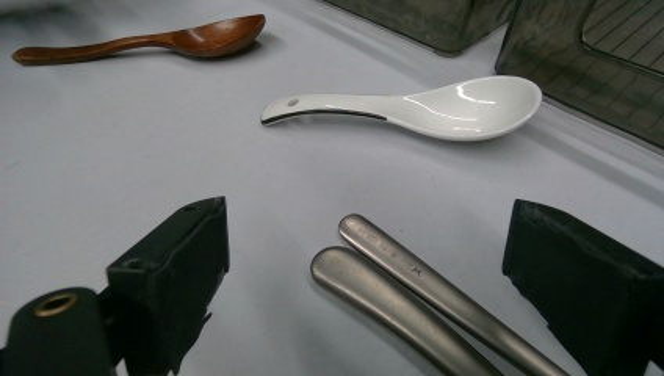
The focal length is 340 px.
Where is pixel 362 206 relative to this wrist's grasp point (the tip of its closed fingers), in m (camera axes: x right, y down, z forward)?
(0.005, -0.001, 0.034)

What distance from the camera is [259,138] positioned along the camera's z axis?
0.178m

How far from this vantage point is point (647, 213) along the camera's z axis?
0.134 m

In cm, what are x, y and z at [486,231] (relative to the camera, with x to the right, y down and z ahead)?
(6.2, 1.7, 13.5)

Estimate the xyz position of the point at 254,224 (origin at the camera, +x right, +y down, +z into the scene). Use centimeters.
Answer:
(-3.3, 1.5, 14.5)

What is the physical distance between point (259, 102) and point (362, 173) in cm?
8.1

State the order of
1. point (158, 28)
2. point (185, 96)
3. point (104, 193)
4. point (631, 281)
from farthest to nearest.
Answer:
1. point (158, 28)
2. point (185, 96)
3. point (104, 193)
4. point (631, 281)

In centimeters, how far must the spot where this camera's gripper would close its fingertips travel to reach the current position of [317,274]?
3.0

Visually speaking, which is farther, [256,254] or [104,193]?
[104,193]

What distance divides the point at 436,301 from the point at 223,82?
0.579 feet

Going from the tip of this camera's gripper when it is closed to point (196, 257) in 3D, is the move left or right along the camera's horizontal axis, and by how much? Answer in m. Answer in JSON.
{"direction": "left", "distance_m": 0.037}

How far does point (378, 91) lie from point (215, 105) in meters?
0.095

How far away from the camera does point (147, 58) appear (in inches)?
9.38

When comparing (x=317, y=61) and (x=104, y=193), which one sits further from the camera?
(x=317, y=61)

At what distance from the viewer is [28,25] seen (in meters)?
0.284

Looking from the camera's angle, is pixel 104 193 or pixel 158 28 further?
pixel 158 28

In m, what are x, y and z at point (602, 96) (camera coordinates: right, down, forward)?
(0.127, -0.043, 0.157)

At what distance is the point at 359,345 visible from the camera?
11.2cm

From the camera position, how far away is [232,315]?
0.121 metres

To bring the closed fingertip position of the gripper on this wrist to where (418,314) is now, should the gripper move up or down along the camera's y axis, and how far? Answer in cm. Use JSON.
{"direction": "down", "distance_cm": 3.3}

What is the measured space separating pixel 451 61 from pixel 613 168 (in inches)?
4.08

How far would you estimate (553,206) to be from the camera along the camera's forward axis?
0.140m

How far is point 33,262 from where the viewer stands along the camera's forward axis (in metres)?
0.142

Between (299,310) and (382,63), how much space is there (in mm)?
158

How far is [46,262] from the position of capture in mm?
141

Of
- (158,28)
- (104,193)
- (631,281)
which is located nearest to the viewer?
(631,281)

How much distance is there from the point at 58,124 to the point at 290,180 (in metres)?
0.151
